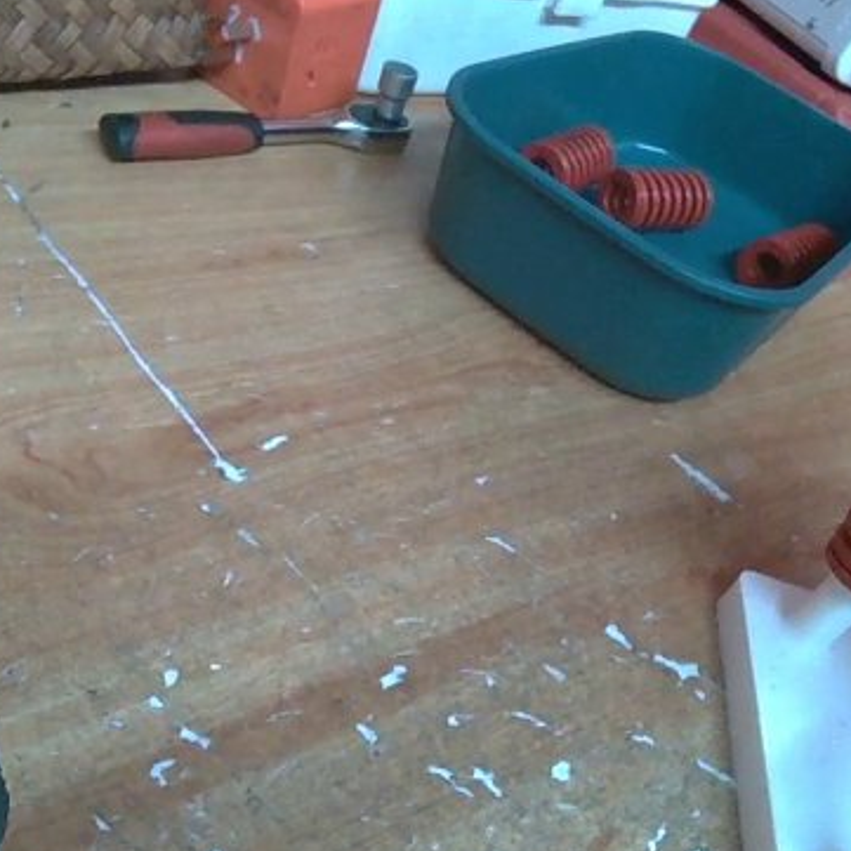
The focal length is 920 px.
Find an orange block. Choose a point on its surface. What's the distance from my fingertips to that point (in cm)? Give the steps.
Where the fingertips would meet: at (440, 763), depth ≈ 9.5 cm
Orange block: at (288, 10), depth ≈ 38.8 cm
Ahead = object depth - fingertip depth = 38.8 - 9.5 = 29.3 cm
Right of the fingertips ≈ -6.2 cm
Down from the fingertips ≈ -21.6 cm
Distance = √(ahead² + right² + down²) = √(29.3² + (-6.2)² + (-21.6)²) = 36.9 cm
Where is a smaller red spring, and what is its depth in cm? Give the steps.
Position in the image: (644, 199)
Opposite edges: (602, 196), (713, 201)
Span in the image = √((713 - 602)² + (201 - 196)²) = 111 px
True span ≈ 5.6 cm
Depth = focal length × true span / span in the image = 920 × 5.6 / 111 = 46.4 cm
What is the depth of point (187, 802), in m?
0.201
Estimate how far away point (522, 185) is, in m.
0.331
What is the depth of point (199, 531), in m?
0.253
